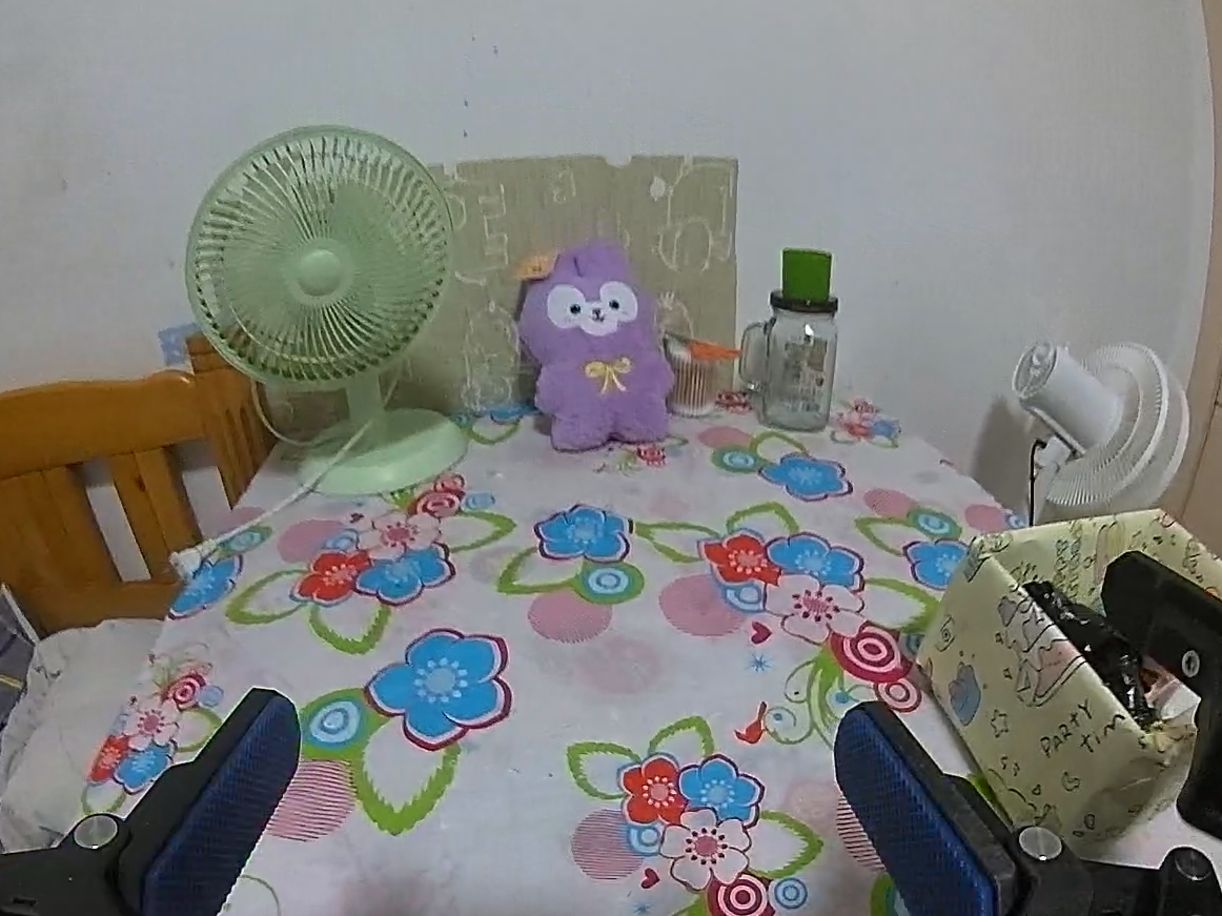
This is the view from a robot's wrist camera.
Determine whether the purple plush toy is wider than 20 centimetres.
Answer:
no
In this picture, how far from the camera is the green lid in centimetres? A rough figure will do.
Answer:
I'd say 58 centimetres.
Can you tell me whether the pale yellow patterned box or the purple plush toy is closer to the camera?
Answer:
The pale yellow patterned box is the nearer one.
